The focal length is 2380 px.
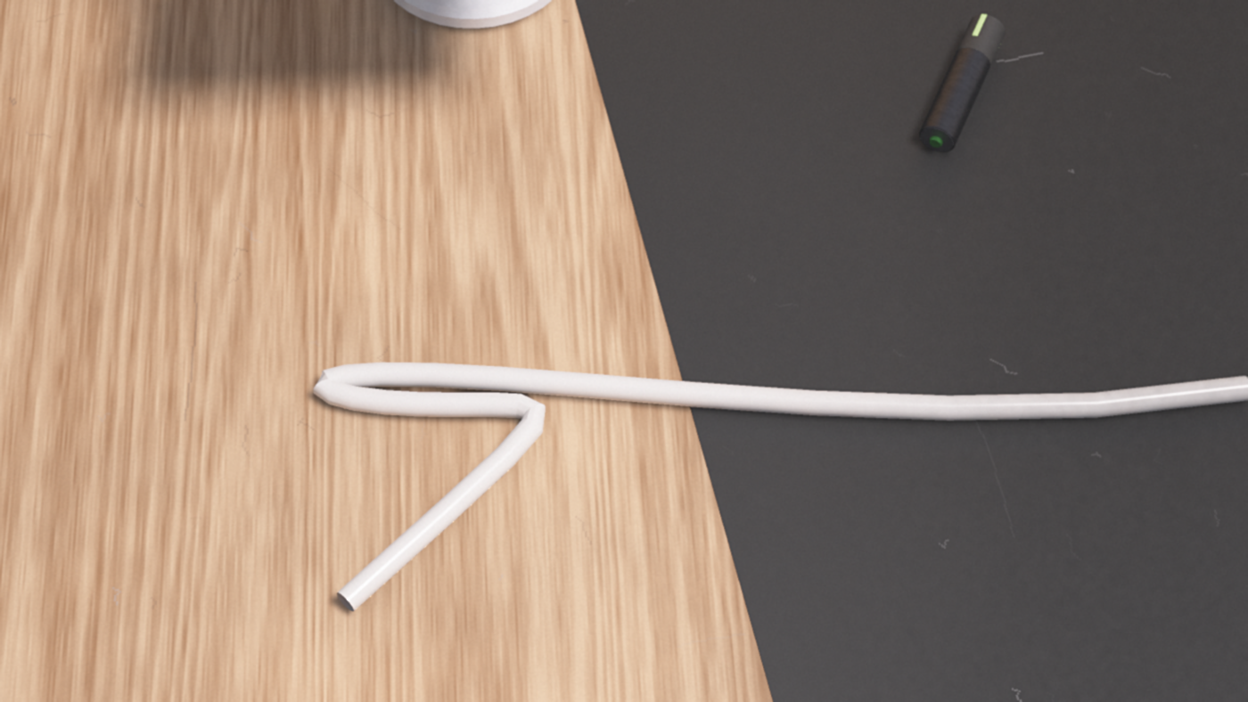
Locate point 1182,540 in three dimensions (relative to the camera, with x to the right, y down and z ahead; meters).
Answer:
(0.138, 0.047, 0.588)

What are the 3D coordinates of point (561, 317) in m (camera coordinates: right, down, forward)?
(-0.017, -0.009, 0.628)

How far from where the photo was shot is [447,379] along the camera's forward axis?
2.004 feet

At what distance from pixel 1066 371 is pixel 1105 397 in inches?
0.61

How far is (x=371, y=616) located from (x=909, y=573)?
0.433 ft

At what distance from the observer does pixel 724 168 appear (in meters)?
0.653

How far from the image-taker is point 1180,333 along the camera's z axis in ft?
2.040

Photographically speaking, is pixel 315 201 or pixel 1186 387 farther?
pixel 315 201

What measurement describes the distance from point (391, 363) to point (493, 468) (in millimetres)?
41

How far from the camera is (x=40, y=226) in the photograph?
0.646 m

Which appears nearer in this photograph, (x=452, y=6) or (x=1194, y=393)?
(x=1194, y=393)

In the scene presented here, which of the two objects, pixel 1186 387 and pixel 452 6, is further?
pixel 452 6

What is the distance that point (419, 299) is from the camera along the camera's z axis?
63.2 centimetres

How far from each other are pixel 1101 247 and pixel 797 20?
0.112 metres

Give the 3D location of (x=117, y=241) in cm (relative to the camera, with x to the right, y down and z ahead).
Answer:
(-13.7, -2.9, 64.3)

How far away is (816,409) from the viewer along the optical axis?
0.605m

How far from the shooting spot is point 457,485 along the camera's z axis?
594 mm

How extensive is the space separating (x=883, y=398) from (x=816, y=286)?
1.67 inches

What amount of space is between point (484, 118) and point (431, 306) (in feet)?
0.211

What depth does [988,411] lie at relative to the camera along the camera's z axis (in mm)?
603

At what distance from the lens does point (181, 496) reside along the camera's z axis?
60.0cm
